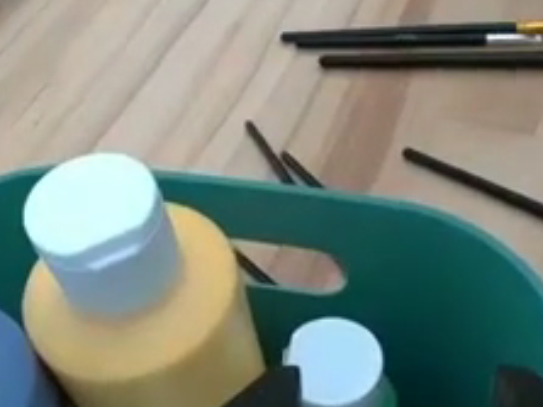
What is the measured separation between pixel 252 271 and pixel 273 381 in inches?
9.86

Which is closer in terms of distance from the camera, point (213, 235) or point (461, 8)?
point (213, 235)

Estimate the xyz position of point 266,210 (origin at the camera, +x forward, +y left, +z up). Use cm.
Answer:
(22.3, 0.1, -0.2)

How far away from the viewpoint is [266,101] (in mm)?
423

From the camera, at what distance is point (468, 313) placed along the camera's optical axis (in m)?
0.212

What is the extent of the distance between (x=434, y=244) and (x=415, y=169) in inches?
6.86

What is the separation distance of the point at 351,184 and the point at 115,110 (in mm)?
138

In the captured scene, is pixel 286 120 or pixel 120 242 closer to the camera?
pixel 120 242

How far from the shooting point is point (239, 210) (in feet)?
0.743

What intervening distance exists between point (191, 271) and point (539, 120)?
0.877 ft

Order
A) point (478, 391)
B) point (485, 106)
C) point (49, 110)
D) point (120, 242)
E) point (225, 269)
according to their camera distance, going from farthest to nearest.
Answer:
1. point (49, 110)
2. point (485, 106)
3. point (478, 391)
4. point (225, 269)
5. point (120, 242)

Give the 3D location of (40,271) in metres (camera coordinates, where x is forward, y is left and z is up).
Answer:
(0.184, 0.053, -0.016)

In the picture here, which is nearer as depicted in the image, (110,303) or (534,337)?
(110,303)

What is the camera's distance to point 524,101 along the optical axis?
400 mm

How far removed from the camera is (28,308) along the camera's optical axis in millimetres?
181

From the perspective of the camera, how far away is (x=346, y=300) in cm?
23.6

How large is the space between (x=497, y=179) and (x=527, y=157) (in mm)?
20

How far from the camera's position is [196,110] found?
425 mm

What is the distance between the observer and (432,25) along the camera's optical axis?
1.438ft

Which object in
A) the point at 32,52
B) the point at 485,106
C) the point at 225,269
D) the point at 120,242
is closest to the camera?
the point at 120,242

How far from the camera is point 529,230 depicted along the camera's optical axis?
346 millimetres

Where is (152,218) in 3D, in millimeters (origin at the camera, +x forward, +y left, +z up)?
(158, 23, -3)

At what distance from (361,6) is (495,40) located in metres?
0.085
